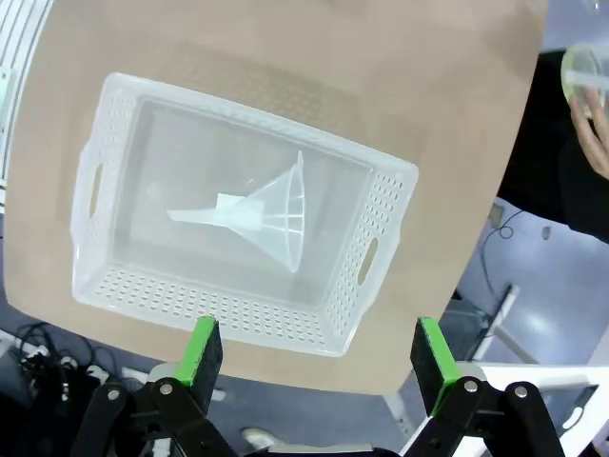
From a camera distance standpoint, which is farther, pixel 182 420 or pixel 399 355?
pixel 399 355

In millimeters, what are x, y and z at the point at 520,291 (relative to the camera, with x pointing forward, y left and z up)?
(1713, -1228, -342)

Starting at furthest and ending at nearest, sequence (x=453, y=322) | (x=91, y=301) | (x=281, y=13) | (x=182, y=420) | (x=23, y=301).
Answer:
(x=453, y=322)
(x=23, y=301)
(x=281, y=13)
(x=91, y=301)
(x=182, y=420)

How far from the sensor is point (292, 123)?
272mm

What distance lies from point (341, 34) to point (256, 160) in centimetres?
16.2

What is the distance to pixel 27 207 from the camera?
30.4 centimetres

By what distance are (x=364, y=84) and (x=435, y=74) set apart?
89 millimetres

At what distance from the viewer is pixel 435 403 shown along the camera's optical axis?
0.321 ft

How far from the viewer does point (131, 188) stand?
0.328 meters

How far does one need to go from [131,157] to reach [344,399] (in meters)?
1.615

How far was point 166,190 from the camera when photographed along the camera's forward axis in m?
0.337

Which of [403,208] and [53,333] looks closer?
[403,208]

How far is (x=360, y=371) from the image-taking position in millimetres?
458

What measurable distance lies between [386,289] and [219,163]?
25.2 cm

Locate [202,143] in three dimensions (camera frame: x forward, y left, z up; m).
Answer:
(0.330, 0.106, 0.090)

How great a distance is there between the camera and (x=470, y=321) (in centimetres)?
107.9

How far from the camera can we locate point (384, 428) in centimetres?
174.1

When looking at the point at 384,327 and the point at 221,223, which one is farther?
the point at 384,327

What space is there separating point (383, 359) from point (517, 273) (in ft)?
5.277

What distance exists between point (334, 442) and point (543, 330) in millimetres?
1546

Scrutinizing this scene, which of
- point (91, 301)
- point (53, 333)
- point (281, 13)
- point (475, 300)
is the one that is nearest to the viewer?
point (91, 301)

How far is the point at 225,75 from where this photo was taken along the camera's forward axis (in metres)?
0.314

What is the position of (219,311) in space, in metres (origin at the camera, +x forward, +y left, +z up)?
(0.346, 0.091, -0.083)
